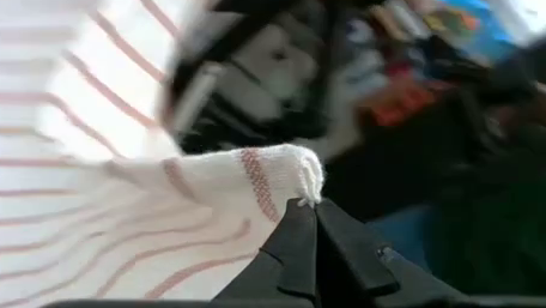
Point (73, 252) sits 310 mm from the camera.
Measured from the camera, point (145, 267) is 297 mm away.
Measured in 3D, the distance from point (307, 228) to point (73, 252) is 289 mm.
